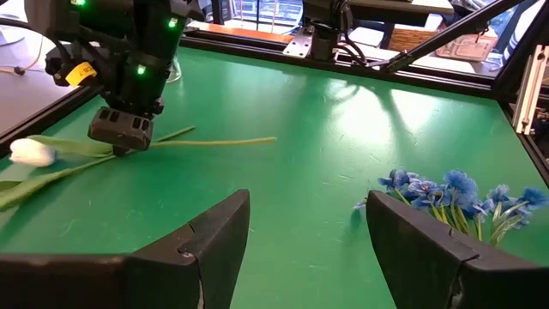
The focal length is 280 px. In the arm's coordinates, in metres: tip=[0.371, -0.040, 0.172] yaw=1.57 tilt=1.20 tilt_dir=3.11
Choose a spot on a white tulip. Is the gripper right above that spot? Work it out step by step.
White tulip: at (35, 153)
Spot straight below the gripper: below the picture
Gap right in the picture ≈ -0.294 m
Gap up in the picture ≈ 0.186 m
Picture right, in the arm's axes = (cos(yaw), sin(yaw)) = (cos(1.57), sin(1.57)) = (0.001, 1.000)
Picture up, in the arm's axes = (-sin(yaw), cos(yaw)) = (-1.000, 0.001)
Move = gap right × picture right + gap up × picture up = -0.294 × (0.001, 1.000) + 0.186 × (-1.000, 0.001) = (-0.186, -0.294) m
Goal = tip + move = (0.371, -0.040) + (-0.186, -0.294) = (0.185, -0.334) m
Length of the move = √((-0.186)² + (-0.294)²) = 0.348 m
Lined up (within 0.02 m)? 0.348 ≥ 0.02, so no
